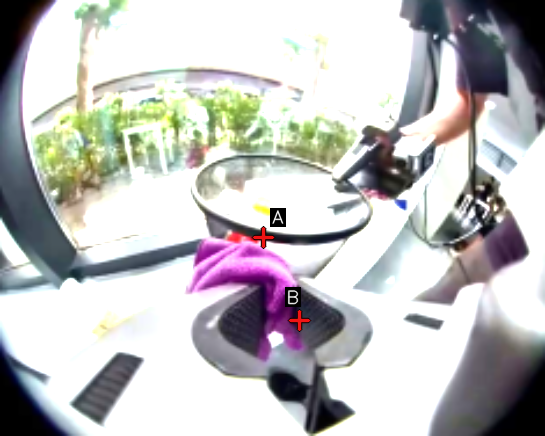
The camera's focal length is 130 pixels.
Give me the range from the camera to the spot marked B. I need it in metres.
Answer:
0.088
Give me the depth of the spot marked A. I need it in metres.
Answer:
0.105
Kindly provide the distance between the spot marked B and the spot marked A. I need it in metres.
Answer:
0.071
